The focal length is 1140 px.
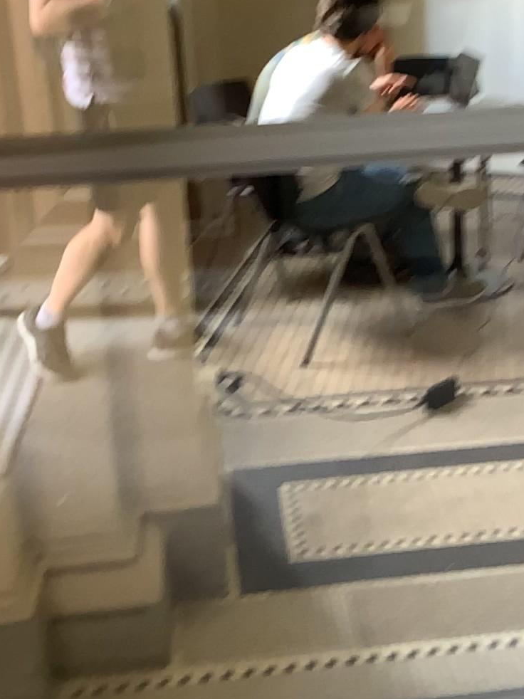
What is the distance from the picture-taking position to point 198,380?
3028 millimetres

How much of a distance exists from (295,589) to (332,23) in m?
2.03

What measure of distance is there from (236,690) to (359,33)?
2.34 metres

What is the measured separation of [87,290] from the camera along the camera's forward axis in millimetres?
2348

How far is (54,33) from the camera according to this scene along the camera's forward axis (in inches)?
82.7

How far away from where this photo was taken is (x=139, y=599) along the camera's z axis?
2.44 metres

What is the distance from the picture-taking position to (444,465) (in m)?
3.23

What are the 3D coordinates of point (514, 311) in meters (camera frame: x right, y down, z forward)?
(0.95, -0.14, 4.25)

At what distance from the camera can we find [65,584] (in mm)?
2411

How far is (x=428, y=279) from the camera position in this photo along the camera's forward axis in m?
4.26

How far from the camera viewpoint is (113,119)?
2227 mm

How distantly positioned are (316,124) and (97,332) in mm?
832

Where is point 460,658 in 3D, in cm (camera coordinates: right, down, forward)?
(41, 64, 240)

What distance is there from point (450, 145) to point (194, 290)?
2.82 meters

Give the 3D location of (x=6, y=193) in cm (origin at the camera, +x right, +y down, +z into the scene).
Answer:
(-48, -29, 215)

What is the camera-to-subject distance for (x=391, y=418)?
11.5 feet
